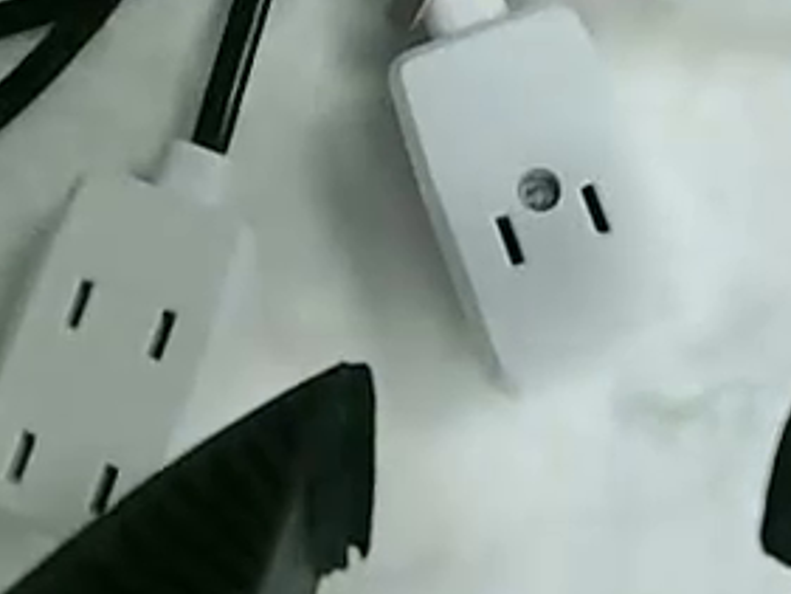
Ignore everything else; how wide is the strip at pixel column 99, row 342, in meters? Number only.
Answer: 0.026
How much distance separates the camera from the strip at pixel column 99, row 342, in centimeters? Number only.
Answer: 17.0
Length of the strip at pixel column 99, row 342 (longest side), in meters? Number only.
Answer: 0.055
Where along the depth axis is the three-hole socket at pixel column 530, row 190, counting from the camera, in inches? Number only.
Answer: 6.6
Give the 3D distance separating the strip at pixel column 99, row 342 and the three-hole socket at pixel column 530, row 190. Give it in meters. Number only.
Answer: 0.061
